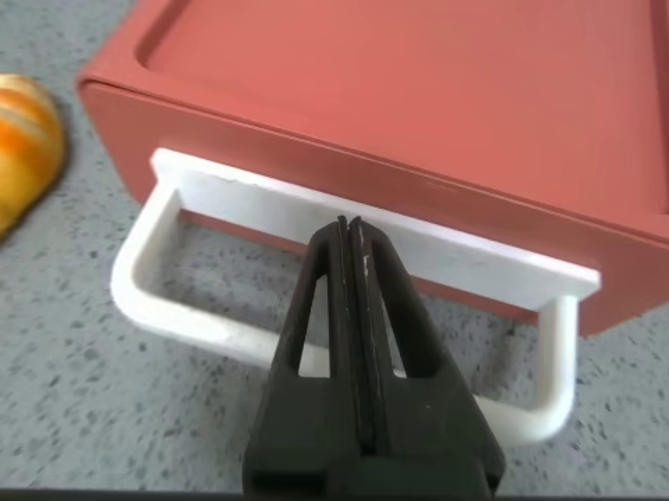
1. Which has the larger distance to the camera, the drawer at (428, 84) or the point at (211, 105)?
drawer at (428, 84)
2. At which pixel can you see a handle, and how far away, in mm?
(201, 327), 135 mm
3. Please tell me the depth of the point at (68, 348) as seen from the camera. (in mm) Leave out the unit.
168
